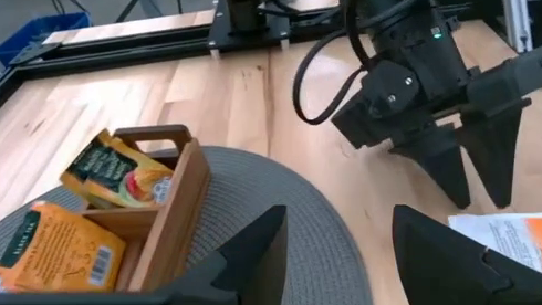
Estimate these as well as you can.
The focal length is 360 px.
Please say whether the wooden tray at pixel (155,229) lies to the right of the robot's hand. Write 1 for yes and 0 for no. 0
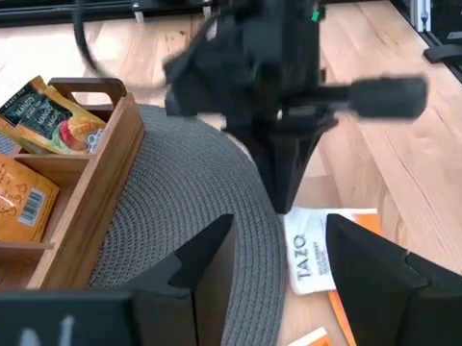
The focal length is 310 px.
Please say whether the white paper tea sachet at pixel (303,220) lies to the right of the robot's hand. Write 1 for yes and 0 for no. 1
